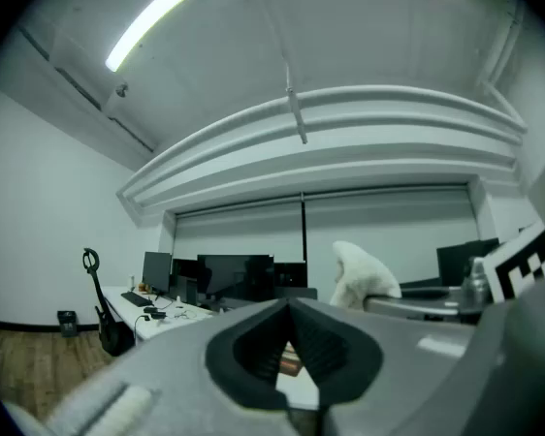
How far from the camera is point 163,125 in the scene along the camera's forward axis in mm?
1573

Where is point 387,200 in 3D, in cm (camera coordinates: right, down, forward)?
(80.0, -13.7, 85.4)

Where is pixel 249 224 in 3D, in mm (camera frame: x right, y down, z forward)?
(-185, 50, 1172)

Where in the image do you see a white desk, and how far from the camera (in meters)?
(173, 322), 0.559 meters

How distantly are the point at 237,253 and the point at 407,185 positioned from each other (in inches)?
55.17

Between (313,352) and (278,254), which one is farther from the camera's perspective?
(278,254)

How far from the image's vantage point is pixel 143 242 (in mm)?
1385

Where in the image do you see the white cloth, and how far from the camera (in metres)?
(361, 273), 0.126 metres

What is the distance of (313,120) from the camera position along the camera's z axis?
68.6 cm

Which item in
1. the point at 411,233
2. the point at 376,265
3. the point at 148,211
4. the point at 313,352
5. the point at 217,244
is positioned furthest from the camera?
the point at 148,211

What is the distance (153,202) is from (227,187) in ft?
3.70

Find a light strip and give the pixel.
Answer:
(149, 25)

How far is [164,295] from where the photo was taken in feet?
3.21

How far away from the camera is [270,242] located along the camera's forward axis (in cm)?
107.0

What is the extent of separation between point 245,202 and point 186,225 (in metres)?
0.74

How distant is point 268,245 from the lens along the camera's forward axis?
3.513ft

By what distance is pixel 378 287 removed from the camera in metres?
0.12

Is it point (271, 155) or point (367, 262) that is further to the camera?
point (271, 155)

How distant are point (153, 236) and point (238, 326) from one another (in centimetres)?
179.2

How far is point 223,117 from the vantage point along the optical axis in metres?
1.43
